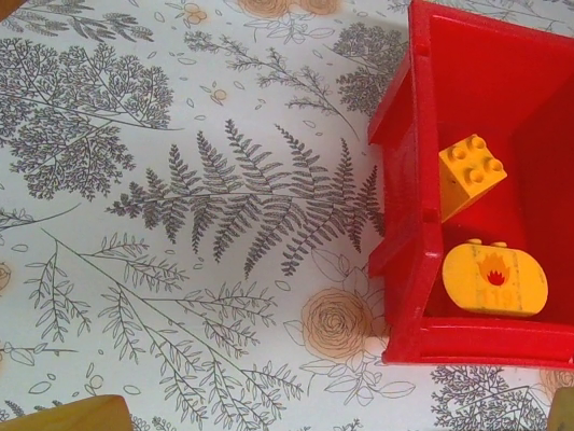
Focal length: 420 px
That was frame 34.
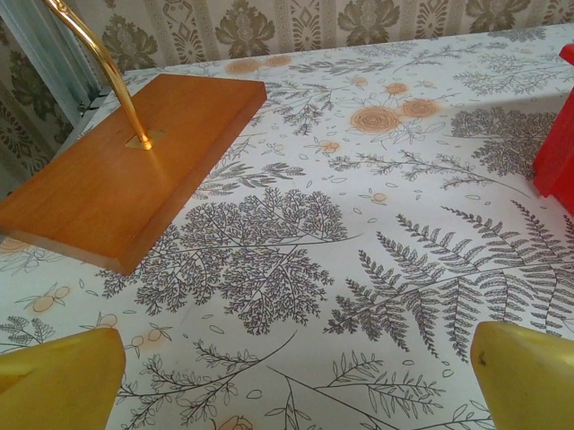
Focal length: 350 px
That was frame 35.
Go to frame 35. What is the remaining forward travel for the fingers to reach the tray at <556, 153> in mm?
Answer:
around 125 mm
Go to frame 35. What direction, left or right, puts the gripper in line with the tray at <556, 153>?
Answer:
right
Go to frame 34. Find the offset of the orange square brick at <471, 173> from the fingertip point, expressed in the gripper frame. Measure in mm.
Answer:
74 mm right, 14 mm up and 157 mm forward
